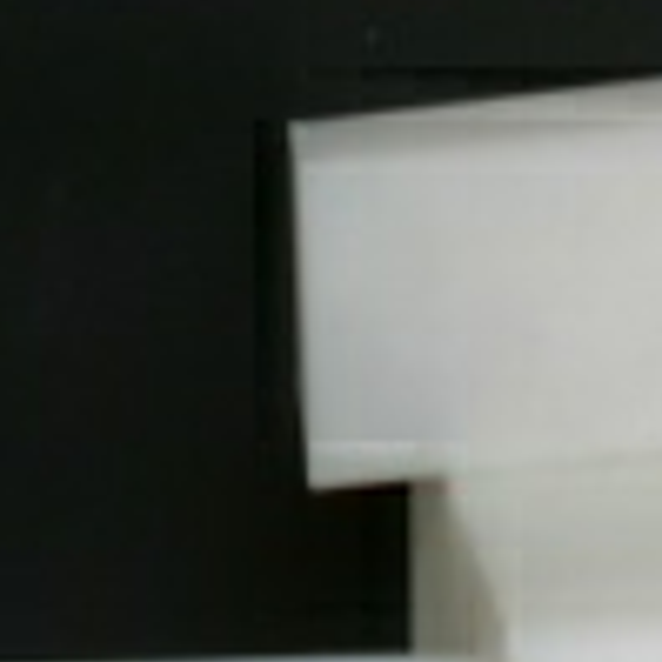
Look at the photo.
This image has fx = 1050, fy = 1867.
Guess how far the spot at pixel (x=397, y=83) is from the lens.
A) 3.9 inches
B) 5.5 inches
B
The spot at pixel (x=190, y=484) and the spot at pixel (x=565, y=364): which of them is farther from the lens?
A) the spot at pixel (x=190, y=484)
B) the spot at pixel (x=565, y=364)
A
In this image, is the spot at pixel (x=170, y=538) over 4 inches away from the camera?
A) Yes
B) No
A
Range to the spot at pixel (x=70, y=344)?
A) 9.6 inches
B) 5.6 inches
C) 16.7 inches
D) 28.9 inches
B
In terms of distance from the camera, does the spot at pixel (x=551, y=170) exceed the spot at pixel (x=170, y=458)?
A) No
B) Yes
A
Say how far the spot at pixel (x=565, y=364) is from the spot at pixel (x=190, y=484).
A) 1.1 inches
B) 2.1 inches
B
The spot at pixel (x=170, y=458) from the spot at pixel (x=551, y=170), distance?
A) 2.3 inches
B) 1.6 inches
A
